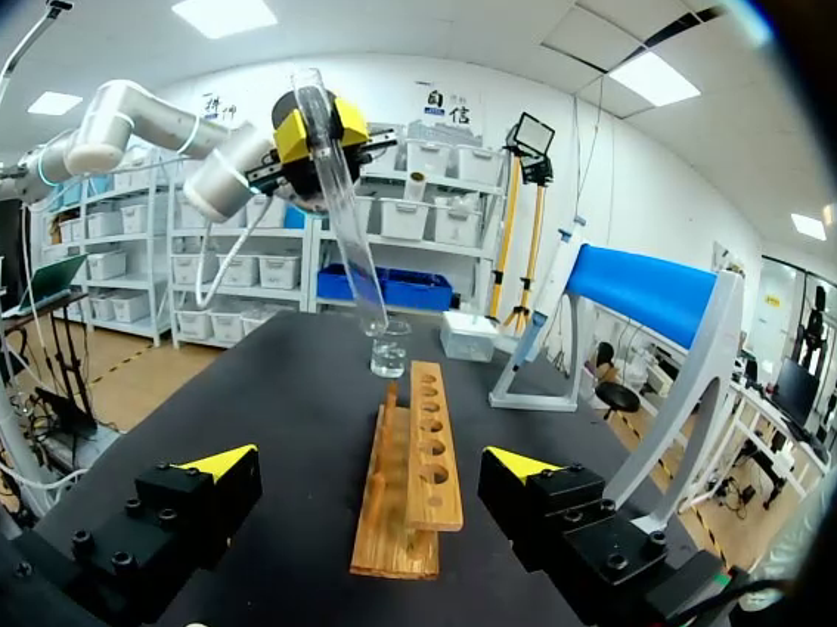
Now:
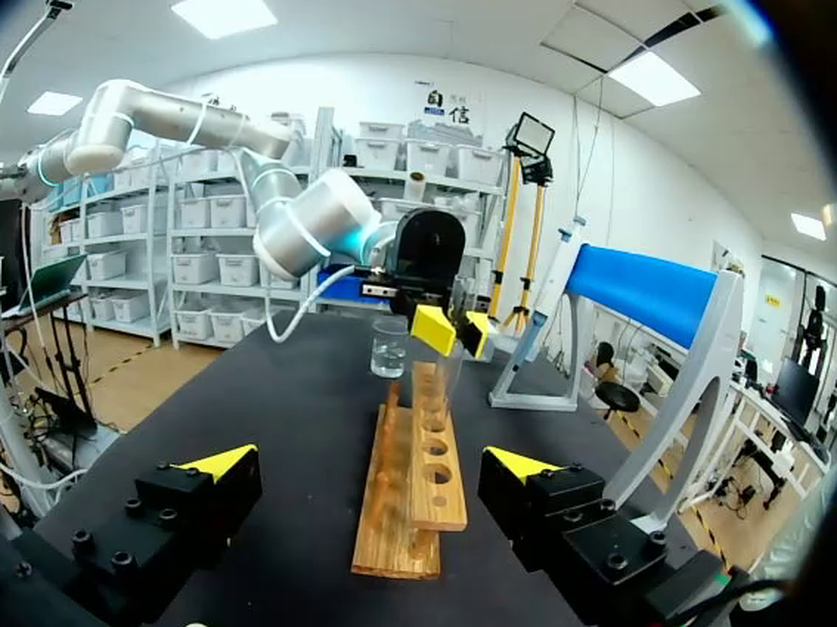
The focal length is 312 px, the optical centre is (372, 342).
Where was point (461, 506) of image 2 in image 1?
[457, 506]
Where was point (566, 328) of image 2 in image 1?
[566, 328]
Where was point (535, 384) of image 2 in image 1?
[535, 384]
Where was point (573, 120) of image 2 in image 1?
[573, 120]
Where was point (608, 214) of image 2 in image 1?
[608, 214]
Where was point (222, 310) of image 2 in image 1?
[222, 310]
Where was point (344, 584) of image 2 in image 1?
[343, 585]
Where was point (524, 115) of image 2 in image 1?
[524, 115]
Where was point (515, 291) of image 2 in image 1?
[516, 291]
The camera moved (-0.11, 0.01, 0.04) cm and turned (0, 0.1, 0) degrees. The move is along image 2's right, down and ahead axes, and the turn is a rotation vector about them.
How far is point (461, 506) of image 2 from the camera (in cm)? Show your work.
In image 1: (457, 506)
Lens distortion: too large to triangulate
Depth ≈ 17.1 cm
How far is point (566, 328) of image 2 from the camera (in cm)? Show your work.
In image 1: (566, 328)
Lens distortion: too large to triangulate
Depth ≈ 237.9 cm
